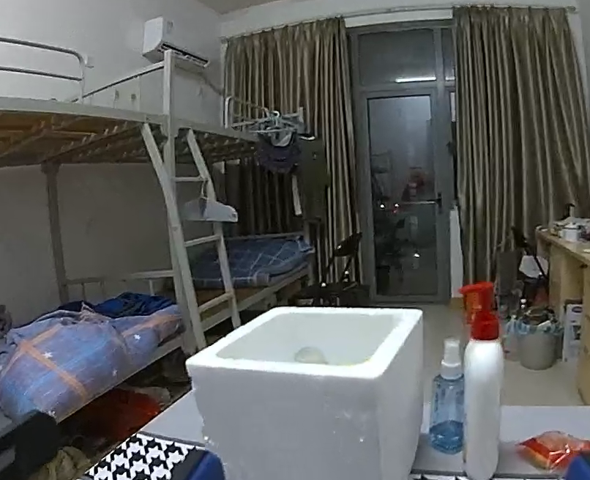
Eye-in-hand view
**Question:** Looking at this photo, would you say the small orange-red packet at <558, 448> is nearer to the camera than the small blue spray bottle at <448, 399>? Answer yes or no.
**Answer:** yes

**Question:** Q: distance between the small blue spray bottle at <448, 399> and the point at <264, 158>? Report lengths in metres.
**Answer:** Looks like 2.820 metres.

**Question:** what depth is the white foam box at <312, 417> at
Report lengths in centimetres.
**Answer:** 31.3 centimetres.

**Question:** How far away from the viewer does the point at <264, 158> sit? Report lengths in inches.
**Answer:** Somewhere near 123.1 inches.

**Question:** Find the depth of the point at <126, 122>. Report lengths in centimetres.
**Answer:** Around 194.0 centimetres.

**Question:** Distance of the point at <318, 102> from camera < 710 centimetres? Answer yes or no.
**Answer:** yes

